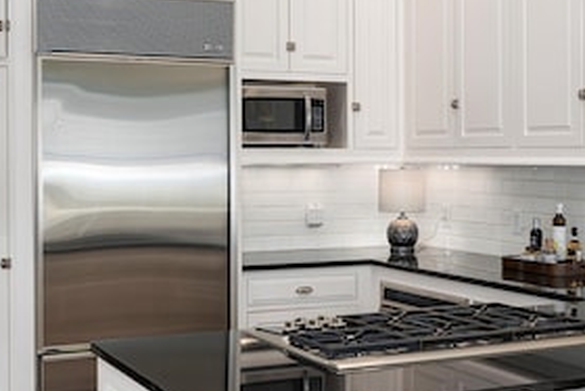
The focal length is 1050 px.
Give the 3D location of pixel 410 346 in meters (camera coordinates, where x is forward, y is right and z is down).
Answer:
(2.60, 0.29, 0.37)

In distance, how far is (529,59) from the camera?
14.1ft

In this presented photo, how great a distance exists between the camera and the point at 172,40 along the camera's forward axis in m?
4.46

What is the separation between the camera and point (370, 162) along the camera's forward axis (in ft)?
17.0

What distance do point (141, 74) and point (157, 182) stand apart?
45cm

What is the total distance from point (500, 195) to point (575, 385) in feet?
9.04

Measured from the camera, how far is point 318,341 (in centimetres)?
264

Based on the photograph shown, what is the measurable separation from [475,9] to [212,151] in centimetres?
132

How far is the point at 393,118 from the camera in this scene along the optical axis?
523cm

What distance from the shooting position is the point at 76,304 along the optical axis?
170 inches

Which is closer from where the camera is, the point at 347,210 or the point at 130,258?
the point at 130,258

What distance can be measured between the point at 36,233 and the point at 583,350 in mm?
2405

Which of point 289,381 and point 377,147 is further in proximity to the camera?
point 377,147

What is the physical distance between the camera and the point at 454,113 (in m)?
4.81

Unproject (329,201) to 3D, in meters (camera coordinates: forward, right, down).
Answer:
(5.45, 0.19, 0.03)

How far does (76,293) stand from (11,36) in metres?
1.06

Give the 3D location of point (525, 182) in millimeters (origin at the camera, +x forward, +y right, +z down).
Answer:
(4861, 1083, -58)

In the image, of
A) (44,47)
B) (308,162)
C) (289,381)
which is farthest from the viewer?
(308,162)

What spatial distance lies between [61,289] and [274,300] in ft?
3.24

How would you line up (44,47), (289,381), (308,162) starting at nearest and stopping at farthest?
(289,381), (44,47), (308,162)

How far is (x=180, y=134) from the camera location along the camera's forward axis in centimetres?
445

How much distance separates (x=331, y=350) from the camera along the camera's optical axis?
254 centimetres

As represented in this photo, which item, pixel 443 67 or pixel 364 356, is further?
pixel 443 67
